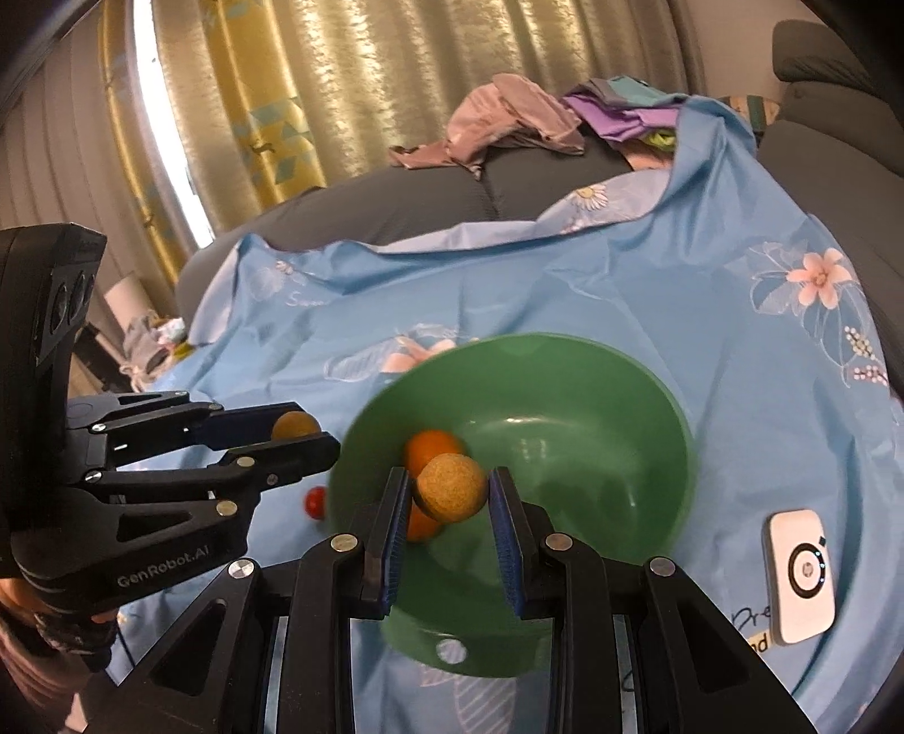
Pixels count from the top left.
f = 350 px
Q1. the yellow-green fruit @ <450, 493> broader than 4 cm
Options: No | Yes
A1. No

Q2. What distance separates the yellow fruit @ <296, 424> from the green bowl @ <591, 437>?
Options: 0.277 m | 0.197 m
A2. 0.197 m

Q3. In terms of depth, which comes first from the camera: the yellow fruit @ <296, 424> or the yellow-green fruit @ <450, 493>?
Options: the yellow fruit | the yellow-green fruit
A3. the yellow-green fruit

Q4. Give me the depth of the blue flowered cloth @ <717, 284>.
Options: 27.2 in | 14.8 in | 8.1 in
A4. 14.8 in

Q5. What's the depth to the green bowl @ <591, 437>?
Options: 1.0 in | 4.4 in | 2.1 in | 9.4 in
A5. 9.4 in

